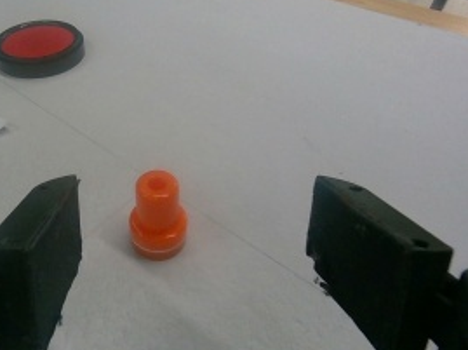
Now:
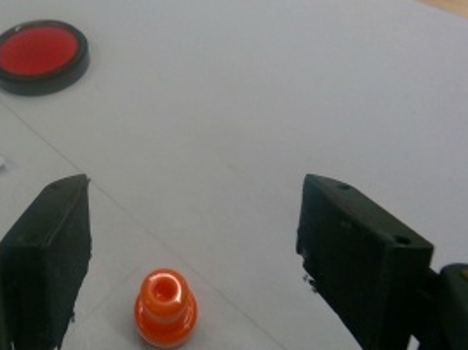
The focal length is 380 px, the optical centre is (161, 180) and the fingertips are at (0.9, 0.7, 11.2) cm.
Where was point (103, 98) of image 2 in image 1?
[98, 79]
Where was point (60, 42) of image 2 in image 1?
[58, 35]
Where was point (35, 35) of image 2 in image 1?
[37, 30]
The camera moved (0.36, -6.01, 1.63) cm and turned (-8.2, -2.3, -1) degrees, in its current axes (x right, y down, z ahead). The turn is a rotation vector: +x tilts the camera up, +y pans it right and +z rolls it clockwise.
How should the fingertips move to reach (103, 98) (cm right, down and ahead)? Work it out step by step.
Match in image 1: (98, 79)
Lens distortion: small
With the camera's turn undone = (98, 79) rotated by (8.2, 2.3, 1) degrees = (113, 18)
Disparity in y = 18 − 98 = -80 px
Pixels from centre = 18 − 180 = -162 px
Depth = (focal length × move down − pixels from centre × move ahead) / disparity = (380 × (-6.01) − (-162) × 1.63) / (-80) = (-2283.8 − (-264.06)) / (-80) = -2019.74 / (-80) = 25.2 cm
Right of the camera = (x − centre x) × depth / focal length = (103 − 161) × 25.2 / 380 = -3.8 cm
Down from the camera = (y − centre y) × depth / focal length = (98 − 180) × 25.2 / 380 = -5.4 cm
From the fingertips = (right, down, depth) − fingertips = (-3.8, -5.4, 25.2) − (0.9, 0.7, 11.2) = (-4.7, -6.1, 14.0) cm
Between the fingers? no
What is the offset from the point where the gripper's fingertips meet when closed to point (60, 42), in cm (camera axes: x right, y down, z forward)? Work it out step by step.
Match in image 1: (58, 35)
Lens distortion: small
With the camera's turn undone = (58, 35) rotated by (8.2, 2.3, 1) degrees = (71, -31)
Disparity in y = -31 − 42 = -73 px
Pixels from centre = -31 − 180 = -211 px
Depth = (focal length × move down − pixels from centre × move ahead) / disparity = (380 × (-6.01) − (-211) × 1.63) / (-73) = (-2283.8 − (-343.93)) / (-73) = -1939.87 / (-73) = 26.6 cm
Right of the camera = (x − centre x) × depth / focal length = (60 − 161) × 26.6 / 380 = -7.1 cm
Down from the camera = (y − centre y) × depth / focal length = (42 − 180) × 26.6 / 380 = -9.7 cm
From the fingertips = (right, down, depth) − fingertips = (-7.1, -9.7, 26.6) − (0.9, 0.7, 11.2) = (-8.0, -10.4, 15.4) cm
Between the fingers? no
